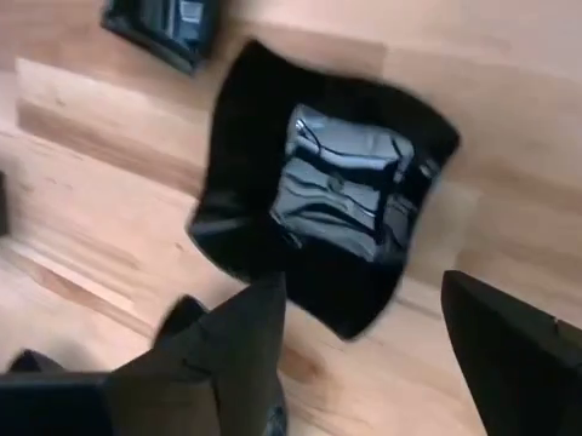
- What is the distance between the camera and the point at (5,110) in centimeters? Roughly is fine. Just the number.
= 28
- Range to the point at (124,149) in centimeters? Roughly is fine. Just the number.
= 23
- Can you tell how far the point at (106,323) is from the camera in centimeters? Roughly is fine. Just the number.
= 27
- Is the point at (61,326) more than 10 cm from where the picture was taken? Yes or no?
= yes
- Tell me how far into the scene the point at (13,371) sits, measured from the camera. In centimeters, please. Roughly is fine. Just the number.
= 28
- the camera and the point at (401,221) more than 7 cm apart? Yes or no?
= yes
